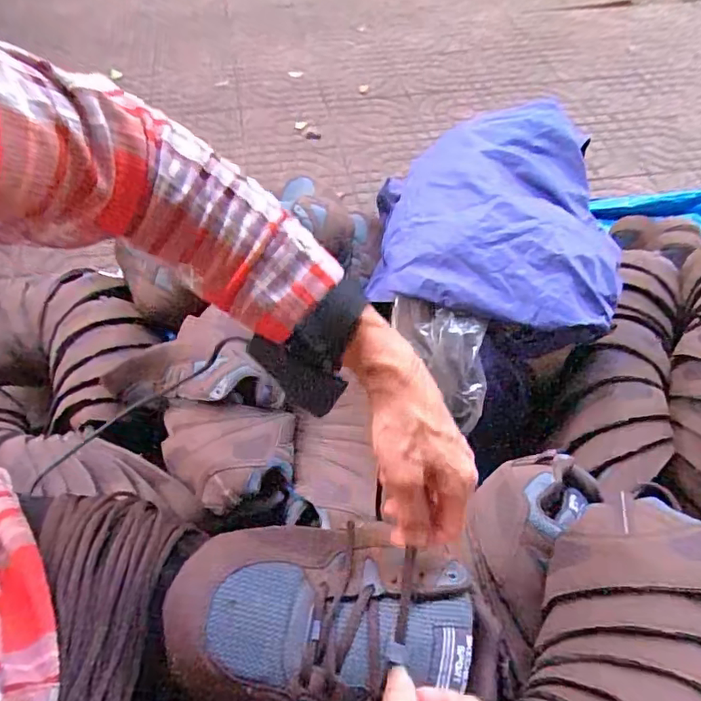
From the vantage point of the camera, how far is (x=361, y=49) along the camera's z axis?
1.566 metres

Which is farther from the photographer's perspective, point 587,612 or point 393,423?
point 587,612

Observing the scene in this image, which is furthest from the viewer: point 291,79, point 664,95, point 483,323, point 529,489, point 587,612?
point 664,95

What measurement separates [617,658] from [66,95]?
1.542 ft

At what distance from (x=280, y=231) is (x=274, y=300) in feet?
0.133

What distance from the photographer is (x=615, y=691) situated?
1.169 ft

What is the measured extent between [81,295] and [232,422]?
1.071 ft

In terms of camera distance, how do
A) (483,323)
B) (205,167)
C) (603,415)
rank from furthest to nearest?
(603,415) → (483,323) → (205,167)

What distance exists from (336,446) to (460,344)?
0.206 meters

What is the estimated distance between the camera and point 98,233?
0.316 m

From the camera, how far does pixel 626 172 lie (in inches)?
58.04

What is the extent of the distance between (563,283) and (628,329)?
0.779ft

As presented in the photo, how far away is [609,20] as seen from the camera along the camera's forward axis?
2055 millimetres

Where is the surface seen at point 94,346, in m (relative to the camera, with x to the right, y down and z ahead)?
(-0.372, -0.005, 0.785)

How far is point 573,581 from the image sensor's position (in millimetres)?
405

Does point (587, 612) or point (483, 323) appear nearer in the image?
point (587, 612)

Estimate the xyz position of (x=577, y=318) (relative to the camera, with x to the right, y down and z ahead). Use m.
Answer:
(0.260, -0.036, 0.618)

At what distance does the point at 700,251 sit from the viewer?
838 millimetres

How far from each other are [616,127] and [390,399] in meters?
1.697

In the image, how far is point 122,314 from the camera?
815 millimetres

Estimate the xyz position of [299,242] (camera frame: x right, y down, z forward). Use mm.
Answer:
(-30, -63, 315)

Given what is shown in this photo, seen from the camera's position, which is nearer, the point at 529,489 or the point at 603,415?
the point at 529,489

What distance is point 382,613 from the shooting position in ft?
1.145
